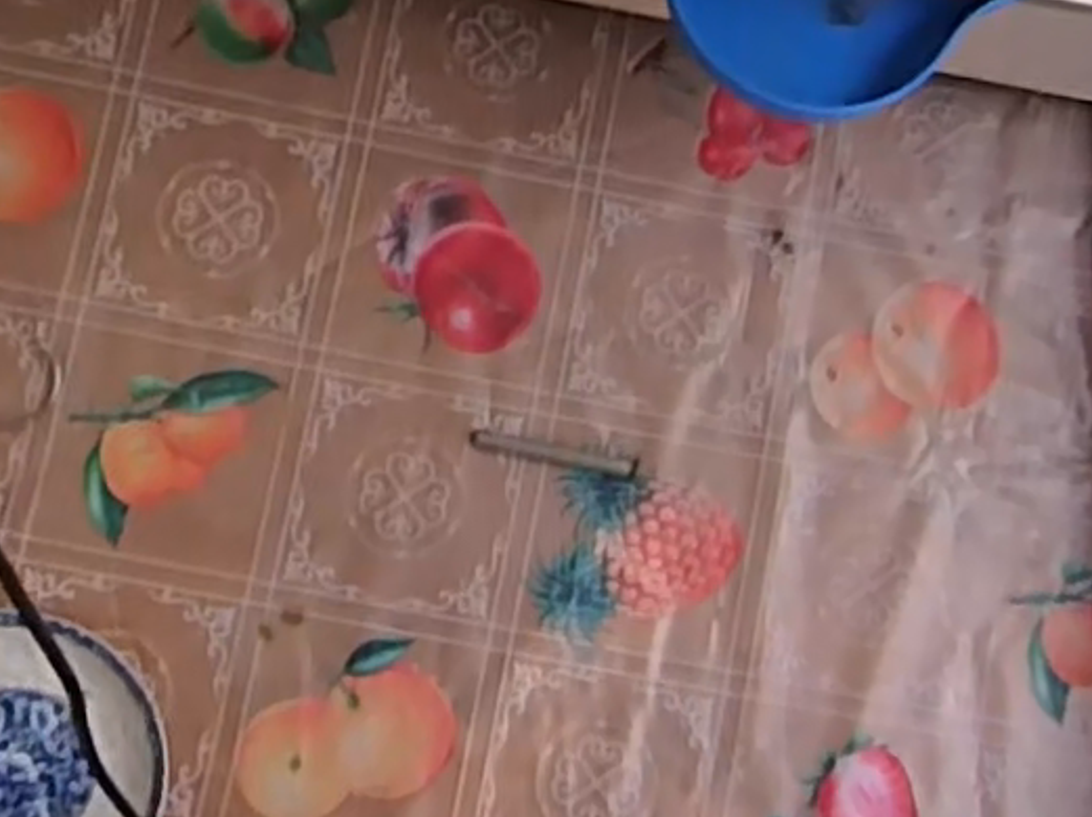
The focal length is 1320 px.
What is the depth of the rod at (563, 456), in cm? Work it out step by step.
Edges: (466, 435), (639, 470)
Actual size ≈ 9.1 cm
Size in the image = √((639 − 466)² + (470 − 435)²) = 177 px
Distance from the camera = focal length × actual size ÷ size in the image = 1320 × 9.1 ÷ 177 = 67.9 cm
